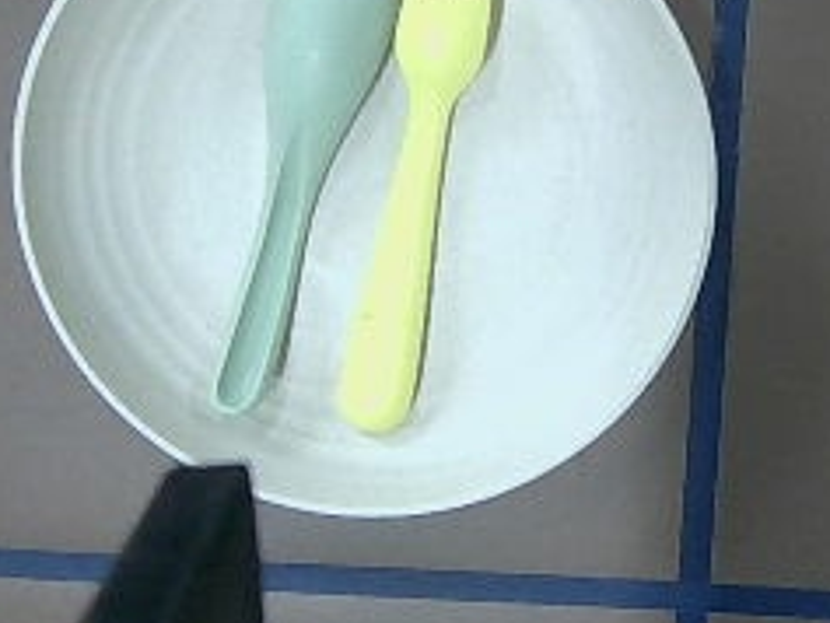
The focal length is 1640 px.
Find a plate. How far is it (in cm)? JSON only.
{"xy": [579, 187], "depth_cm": 48.6}
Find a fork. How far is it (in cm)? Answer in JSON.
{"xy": [446, 12], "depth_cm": 46.2}
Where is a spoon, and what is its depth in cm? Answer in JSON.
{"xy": [330, 26], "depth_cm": 46.1}
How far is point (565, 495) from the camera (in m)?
0.507
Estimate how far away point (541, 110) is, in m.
0.483
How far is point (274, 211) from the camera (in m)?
0.480
